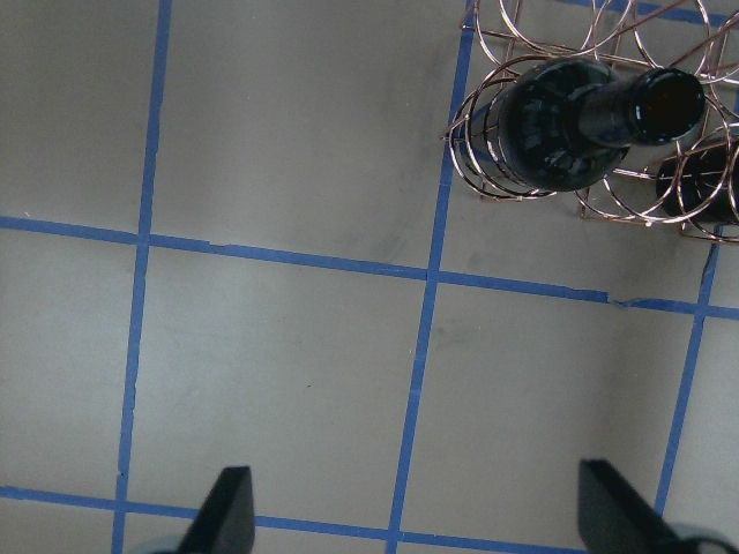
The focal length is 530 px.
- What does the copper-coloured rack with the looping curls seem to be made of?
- Metal wire
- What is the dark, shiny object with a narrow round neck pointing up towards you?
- A bottle
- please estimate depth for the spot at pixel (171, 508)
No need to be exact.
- 19 inches.
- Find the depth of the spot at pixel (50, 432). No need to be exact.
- 18 inches.
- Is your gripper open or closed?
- Open
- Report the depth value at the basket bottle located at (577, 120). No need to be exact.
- 10 inches.
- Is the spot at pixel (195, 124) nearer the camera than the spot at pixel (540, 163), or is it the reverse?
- The spot at pixel (540, 163).
